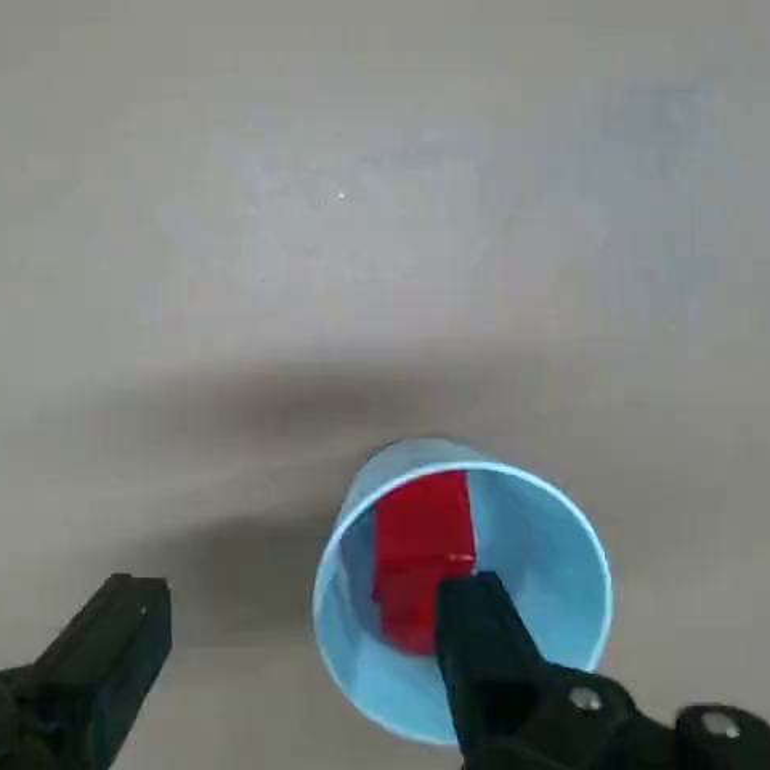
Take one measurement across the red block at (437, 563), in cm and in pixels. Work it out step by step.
Real size ≈ 3.0 cm
Edge pixels: (376, 563), (474, 563)
Size in pixels = 474 − 376 = 98 px
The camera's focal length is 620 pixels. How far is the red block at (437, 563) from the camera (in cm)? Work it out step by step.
Distance from the camera = focal length × real size ÷ size in pixels = 620 × 3.0 ÷ 98 = 19.0 cm
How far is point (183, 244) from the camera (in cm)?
22.7
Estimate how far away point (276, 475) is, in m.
0.237
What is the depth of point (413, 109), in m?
0.223
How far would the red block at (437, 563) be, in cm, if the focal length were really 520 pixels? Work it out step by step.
Distance from the camera = focal length × real size ÷ size in pixels = 520 × 3.0 ÷ 98 = 15.9 cm
